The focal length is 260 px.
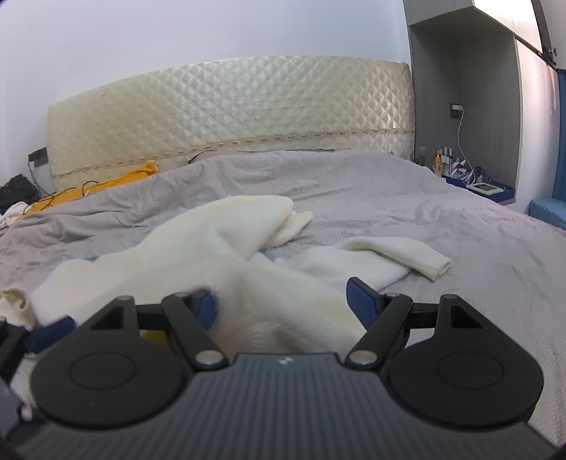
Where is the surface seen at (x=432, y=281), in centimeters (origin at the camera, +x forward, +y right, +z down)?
(34.5, 21.7, 9.2)

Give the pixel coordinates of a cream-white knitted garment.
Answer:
(219, 247)

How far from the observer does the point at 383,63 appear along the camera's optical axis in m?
1.014

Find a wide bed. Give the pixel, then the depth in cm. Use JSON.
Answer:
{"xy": [406, 197], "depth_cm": 67.9}

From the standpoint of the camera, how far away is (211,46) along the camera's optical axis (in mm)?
930

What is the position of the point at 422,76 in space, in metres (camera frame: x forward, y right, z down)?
(1.074, 0.692, -0.738)

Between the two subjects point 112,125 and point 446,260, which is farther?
point 112,125

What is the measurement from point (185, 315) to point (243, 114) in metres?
1.024

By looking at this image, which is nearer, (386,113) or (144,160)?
(144,160)

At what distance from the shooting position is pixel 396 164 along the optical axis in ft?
2.659

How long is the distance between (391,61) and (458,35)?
478 mm

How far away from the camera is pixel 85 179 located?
89.1cm

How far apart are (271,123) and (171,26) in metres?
0.685

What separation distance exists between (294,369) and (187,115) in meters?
1.070

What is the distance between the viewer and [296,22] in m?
0.967

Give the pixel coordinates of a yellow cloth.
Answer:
(105, 184)

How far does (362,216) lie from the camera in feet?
1.903

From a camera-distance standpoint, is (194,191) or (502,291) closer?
(502,291)

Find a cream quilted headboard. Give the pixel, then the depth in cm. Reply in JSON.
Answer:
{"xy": [230, 113], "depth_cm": 97.2}

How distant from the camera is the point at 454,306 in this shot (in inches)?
2.94

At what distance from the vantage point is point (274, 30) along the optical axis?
3.158ft
